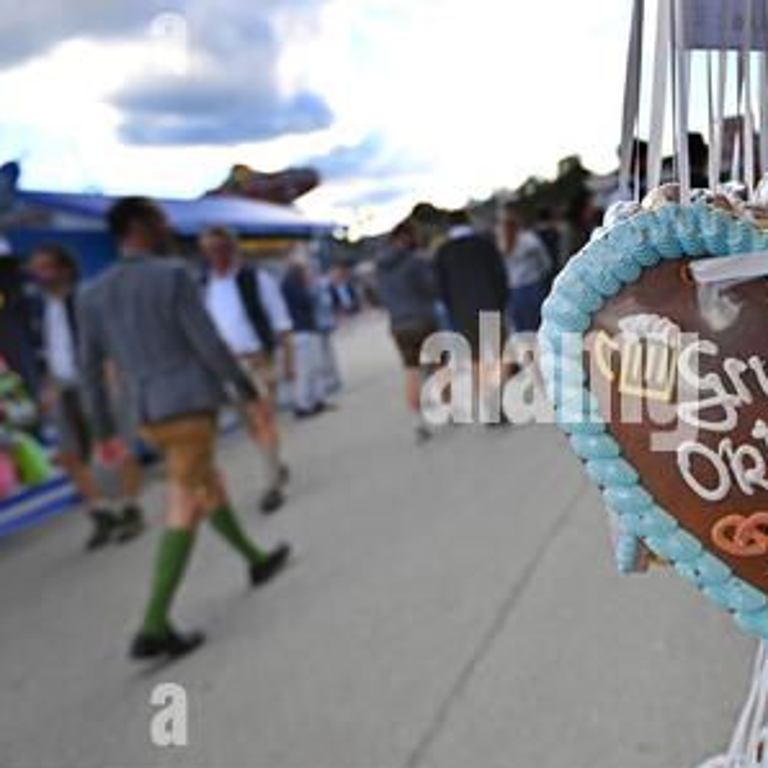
For the green knee sock at (166,578) versus the surface at (725,418), closer to the camera is the surface at (725,418).
In camera coordinates, the surface at (576,318) has a depth of 119.9 cm.
The photo places the surface at (756,364) at a depth of 117.5 cm.
Seen from the camera, the surface at (753,132) lies at a depth of 134.6 cm.
The estimated distance from the green knee sock at (166,578) to the surface at (576,318) is 299.0 cm.
